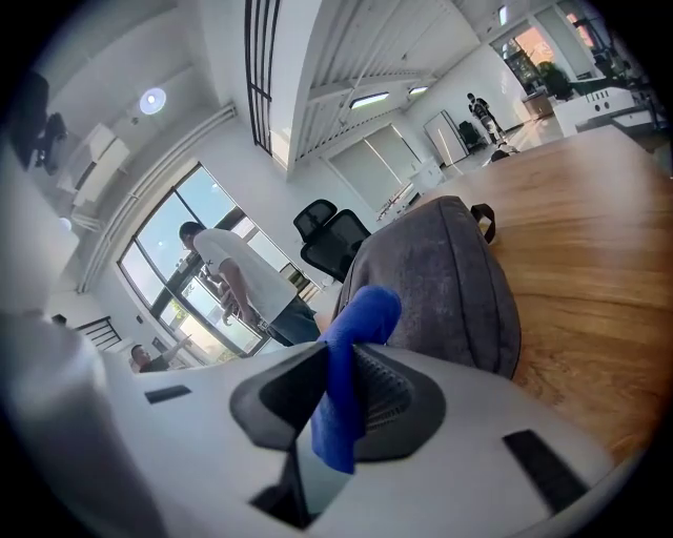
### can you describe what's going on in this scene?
a gripper is holding something blue and soft-looking beside a dark grey bag on a wooden table. behind it is a bright white room with big windows, where a person in a white t-shirt is standing and looking down.

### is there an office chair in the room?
yes, there's a black office chair with a headrest.

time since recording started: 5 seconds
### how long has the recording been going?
5 seconds

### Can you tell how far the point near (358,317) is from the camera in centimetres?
11.2

